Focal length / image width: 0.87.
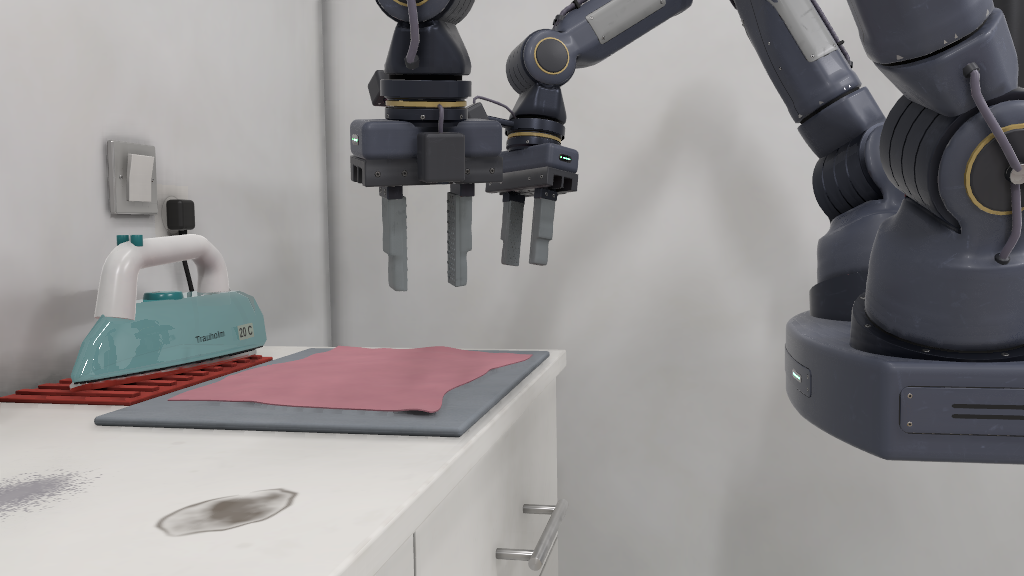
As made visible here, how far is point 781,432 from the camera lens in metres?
1.53

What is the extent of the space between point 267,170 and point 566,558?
33.94 inches

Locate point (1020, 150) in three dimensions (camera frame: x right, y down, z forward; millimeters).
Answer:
(367, -99, 644)

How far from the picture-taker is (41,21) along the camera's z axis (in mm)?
938

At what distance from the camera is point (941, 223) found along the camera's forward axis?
0.70 meters

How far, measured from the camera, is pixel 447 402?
762mm

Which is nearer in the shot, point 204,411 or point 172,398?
point 204,411

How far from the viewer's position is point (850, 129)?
3.497ft

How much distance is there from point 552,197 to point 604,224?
0.58 m

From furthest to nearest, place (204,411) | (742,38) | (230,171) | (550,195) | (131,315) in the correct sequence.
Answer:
1. (742,38)
2. (230,171)
3. (550,195)
4. (131,315)
5. (204,411)

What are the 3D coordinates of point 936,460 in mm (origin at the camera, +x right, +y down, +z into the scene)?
(334, 136, 702)

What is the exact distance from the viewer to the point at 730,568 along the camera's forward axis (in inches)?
61.66

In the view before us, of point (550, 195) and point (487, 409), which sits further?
point (550, 195)

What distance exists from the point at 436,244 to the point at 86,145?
0.72m

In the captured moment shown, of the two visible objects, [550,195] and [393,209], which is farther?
[550,195]

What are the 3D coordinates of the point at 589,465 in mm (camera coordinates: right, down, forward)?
(139, 319, 1604)

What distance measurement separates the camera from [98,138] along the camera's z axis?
1.03m

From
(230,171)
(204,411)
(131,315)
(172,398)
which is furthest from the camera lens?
(230,171)

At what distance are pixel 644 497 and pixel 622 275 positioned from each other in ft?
1.30

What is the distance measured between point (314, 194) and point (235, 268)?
1.038 ft

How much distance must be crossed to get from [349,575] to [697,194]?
3.992 ft

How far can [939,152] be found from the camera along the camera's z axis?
2.166 feet

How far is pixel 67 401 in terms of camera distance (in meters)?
0.82
